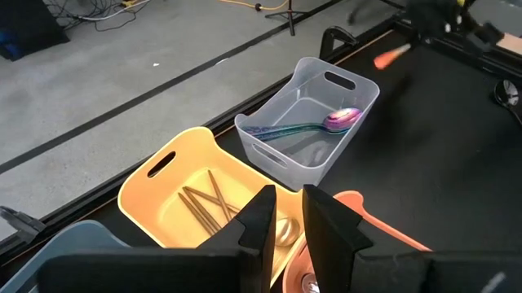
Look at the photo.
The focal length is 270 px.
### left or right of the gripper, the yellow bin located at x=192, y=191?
left

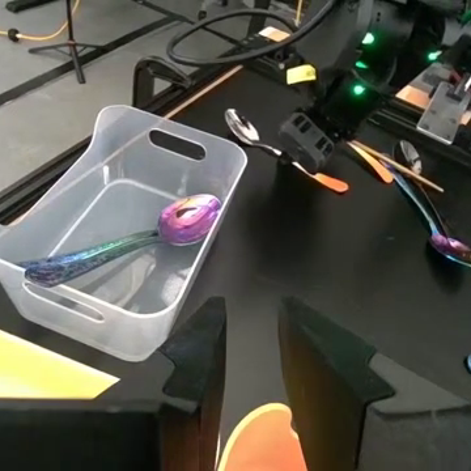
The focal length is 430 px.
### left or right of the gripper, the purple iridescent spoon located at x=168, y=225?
left

